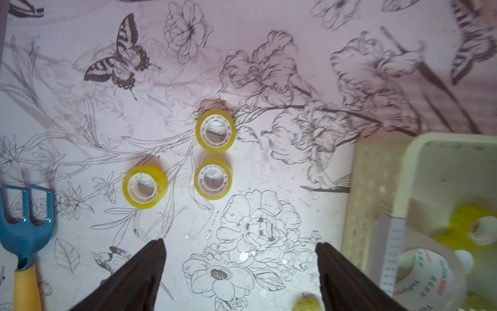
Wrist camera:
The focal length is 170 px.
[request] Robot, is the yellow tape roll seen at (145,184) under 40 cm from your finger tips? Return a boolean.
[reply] true
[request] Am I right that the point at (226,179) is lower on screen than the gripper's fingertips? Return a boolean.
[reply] false
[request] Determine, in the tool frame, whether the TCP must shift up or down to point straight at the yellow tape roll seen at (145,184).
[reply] down
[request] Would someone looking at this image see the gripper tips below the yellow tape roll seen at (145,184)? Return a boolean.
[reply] true
